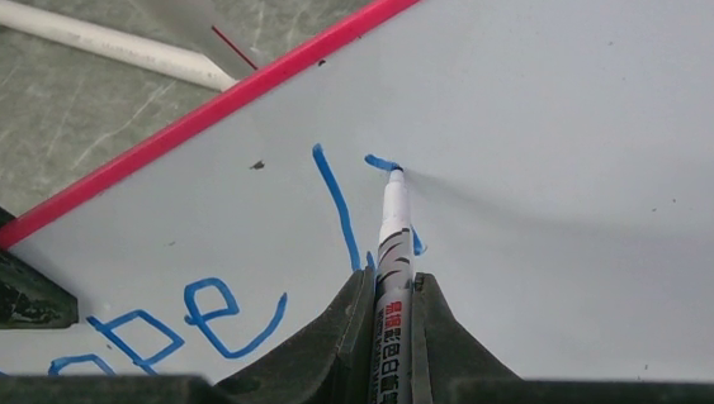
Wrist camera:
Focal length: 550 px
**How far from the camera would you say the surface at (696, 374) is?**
26.3 centimeters

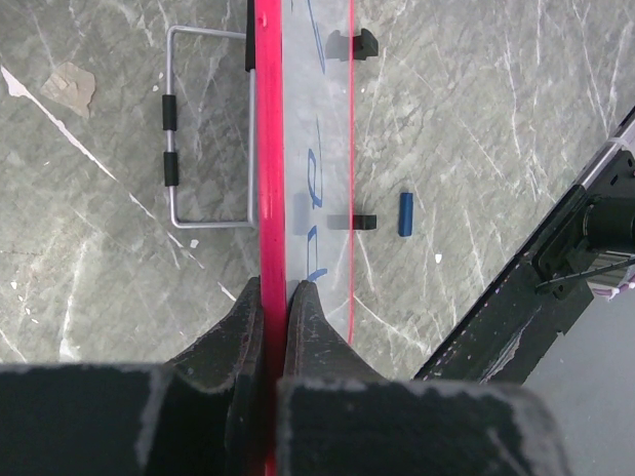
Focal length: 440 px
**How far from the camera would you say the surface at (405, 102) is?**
42.1 centimeters

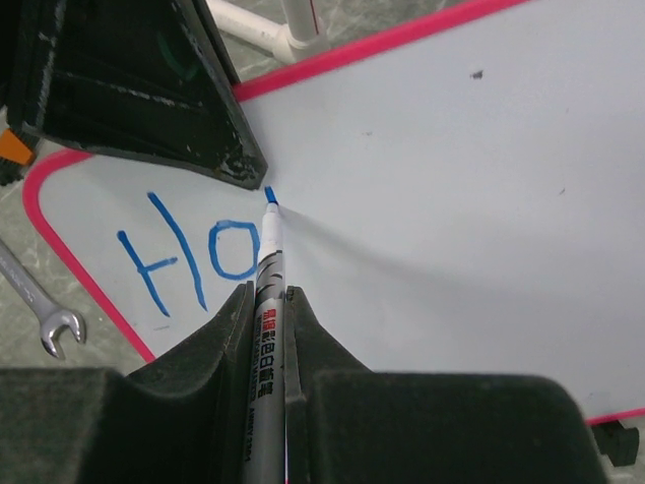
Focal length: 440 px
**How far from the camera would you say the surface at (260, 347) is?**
11.7 centimeters

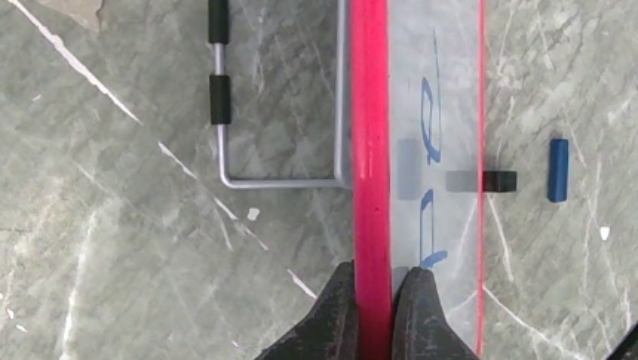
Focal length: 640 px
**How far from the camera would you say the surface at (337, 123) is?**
36.6 centimeters

